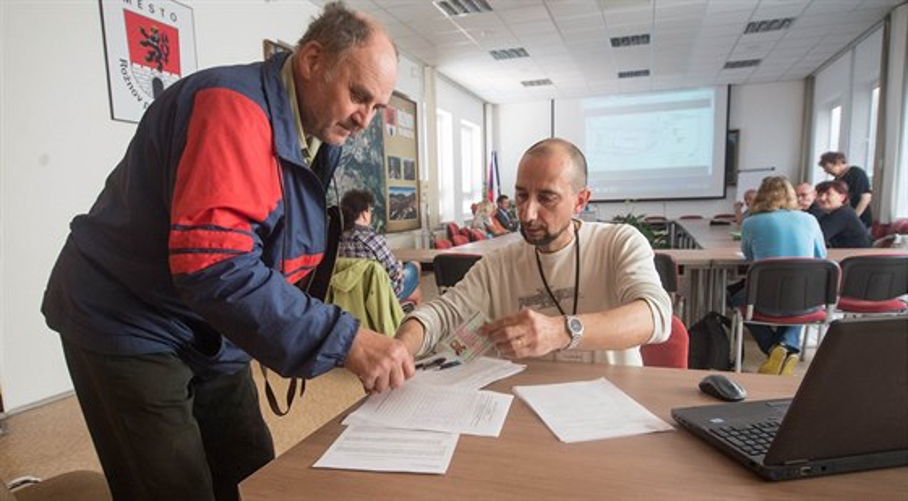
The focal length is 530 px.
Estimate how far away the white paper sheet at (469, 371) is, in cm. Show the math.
Opposite edges: (411, 380), (525, 365)
Actual size across the line of sight ≈ 26.7 cm
Size in pixels = sqrt((525 - 411)^2 + (380 - 365)^2) = 115 px
Distance = focal length * actual size / size in pixels = 530 * 26.7 / 115 = 123.1 cm
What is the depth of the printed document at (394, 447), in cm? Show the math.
Opposite edges: (328, 447), (453, 455)
Actual size across the line of sight ≈ 20.3 cm
Size in pixels = sqrt((453 - 328)^2 + (455 - 447)^2) = 125 px
Distance = focal length * actual size / size in pixels = 530 * 20.3 / 125 = 86.1 cm
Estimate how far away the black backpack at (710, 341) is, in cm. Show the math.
Opposite edges: (711, 311), (712, 370)
Actual size across the line of sight ≈ 29.7 cm
Size in pixels = sqrt((712 - 711)^2 + (370 - 311)^2) = 59 px
Distance = focal length * actual size / size in pixels = 530 * 29.7 / 59 = 266.8 cm
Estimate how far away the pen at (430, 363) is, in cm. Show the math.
Opposite edges: (415, 366), (446, 360)
Actual size across the line of sight ≈ 8.0 cm
Size in pixels = sqrt((446 - 415)^2 + (366 - 360)^2) = 32 px
Distance = focal length * actual size / size in pixels = 530 * 8.0 / 32 = 132.5 cm
